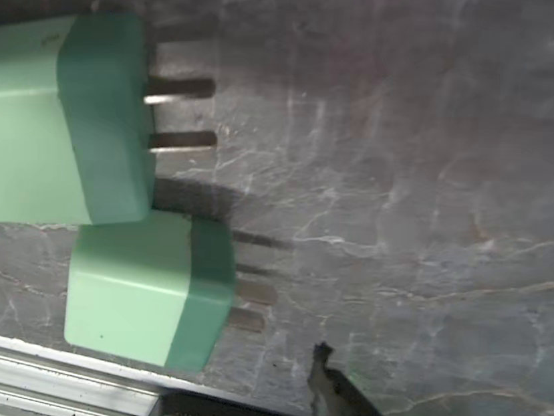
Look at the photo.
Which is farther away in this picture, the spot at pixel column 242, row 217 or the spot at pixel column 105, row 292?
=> the spot at pixel column 242, row 217
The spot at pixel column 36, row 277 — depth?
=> around 0.146 meters
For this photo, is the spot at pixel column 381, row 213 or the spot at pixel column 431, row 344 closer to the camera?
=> the spot at pixel column 381, row 213
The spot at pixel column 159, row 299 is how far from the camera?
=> around 0.118 meters
